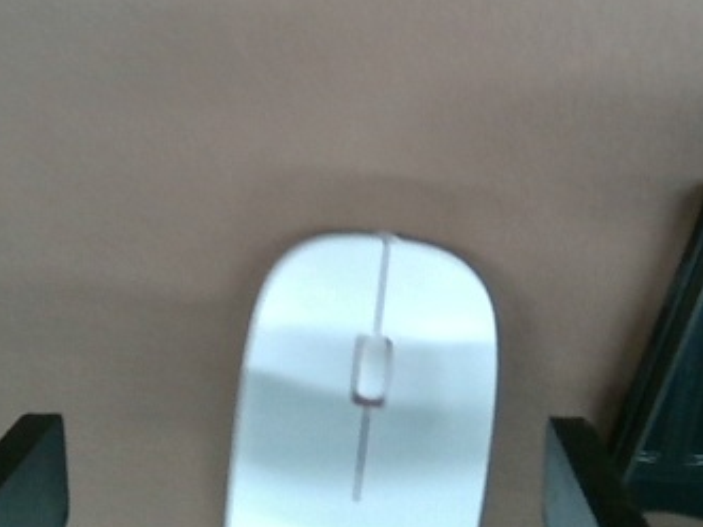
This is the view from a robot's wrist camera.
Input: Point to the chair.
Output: Not found.
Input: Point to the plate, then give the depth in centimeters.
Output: Can't see any plate.
